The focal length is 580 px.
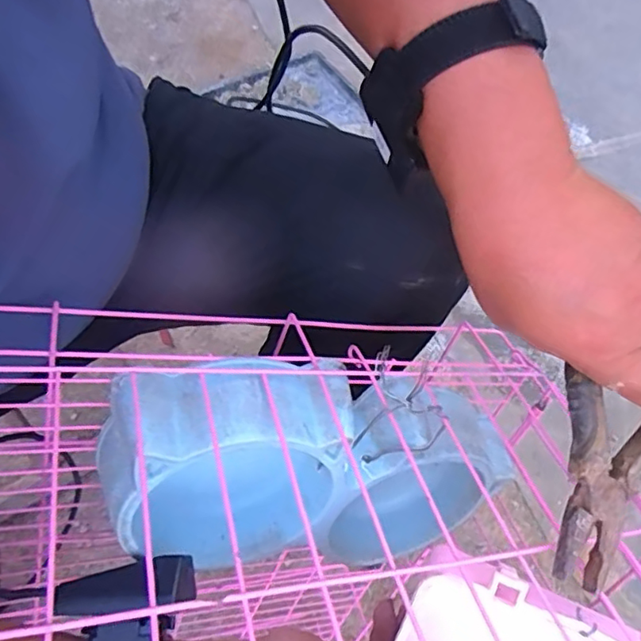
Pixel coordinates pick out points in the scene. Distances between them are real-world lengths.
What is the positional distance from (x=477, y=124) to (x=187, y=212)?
0.22 m

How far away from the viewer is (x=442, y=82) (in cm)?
25.9

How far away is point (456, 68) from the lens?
0.26 metres

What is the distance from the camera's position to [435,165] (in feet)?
0.91

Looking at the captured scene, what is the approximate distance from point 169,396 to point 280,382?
6.0 cm

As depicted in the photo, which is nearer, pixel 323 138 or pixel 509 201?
pixel 509 201

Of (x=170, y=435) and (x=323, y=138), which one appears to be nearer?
(x=170, y=435)

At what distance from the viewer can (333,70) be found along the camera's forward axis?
1.17 m

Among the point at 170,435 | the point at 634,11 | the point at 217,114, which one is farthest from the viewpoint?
the point at 634,11

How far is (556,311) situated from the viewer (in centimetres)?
26.5

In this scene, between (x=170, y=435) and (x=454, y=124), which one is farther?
(x=170, y=435)

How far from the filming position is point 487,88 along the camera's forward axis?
0.25 m

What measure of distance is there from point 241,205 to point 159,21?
107.8 centimetres

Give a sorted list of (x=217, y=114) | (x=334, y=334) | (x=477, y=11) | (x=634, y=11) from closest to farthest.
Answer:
(x=477, y=11) → (x=334, y=334) → (x=217, y=114) → (x=634, y=11)

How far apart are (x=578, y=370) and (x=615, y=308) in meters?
0.04

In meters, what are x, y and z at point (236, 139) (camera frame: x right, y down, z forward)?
(-0.062, -0.132, 0.421)

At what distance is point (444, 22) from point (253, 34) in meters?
1.12

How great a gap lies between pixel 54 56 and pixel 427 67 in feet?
0.53

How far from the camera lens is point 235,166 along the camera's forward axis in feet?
1.33

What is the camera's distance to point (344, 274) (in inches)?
15.89

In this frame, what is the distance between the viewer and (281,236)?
1.328 ft

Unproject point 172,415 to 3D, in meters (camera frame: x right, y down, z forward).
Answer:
(-0.075, 0.048, 0.294)

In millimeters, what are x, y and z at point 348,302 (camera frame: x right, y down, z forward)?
(20, -13, 412)
